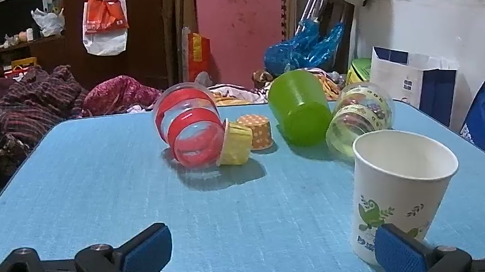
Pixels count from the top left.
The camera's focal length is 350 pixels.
For the green cup, the width is 6 centimetres.
The estimated depth of the green cup from the camera is 38 centimetres.
The green cup seen at [301, 109] and the blue table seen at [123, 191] are 21 centimetres apart.
